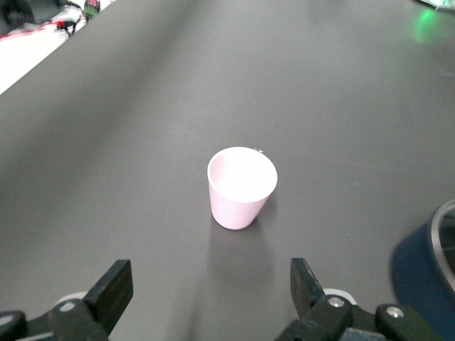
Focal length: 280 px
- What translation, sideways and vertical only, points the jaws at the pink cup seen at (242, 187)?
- 0.026m to the right and 0.028m up in the end effector's frame.
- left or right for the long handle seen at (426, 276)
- Confirmed: right.
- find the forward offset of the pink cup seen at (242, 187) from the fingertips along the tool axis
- 0.186m along the approach axis.
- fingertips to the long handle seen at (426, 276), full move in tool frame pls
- The hand-frame displacement from the fingertips to the long handle seen at (426, 276) is 0.211m to the right, 0.053m down and 0.109m forward.
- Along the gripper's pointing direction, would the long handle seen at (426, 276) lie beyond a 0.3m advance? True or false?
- false
